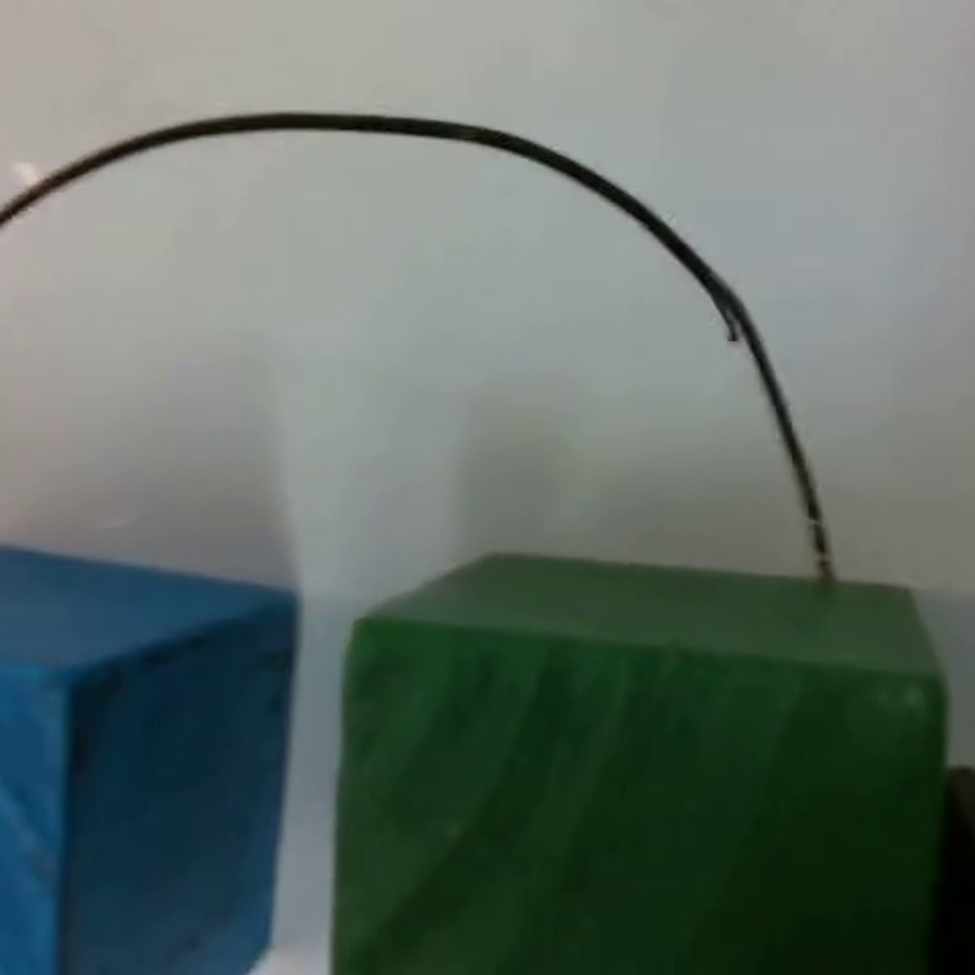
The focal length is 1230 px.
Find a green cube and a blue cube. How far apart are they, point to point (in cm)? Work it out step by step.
Green cube: at (634, 772), depth ≈ 10.0 cm
Blue cube: at (76, 754), depth ≈ 11.5 cm
Difference in the image plane ≈ 5.0 cm
Depth difference = 11.5 − 10.0 = 1.5 cm
Distance = √(difference in the image plane² + depth difference²) = √(5.0² + 1.5²) = 5.2 cm
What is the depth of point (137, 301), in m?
0.16
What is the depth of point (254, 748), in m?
0.15
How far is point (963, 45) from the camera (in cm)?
13.7
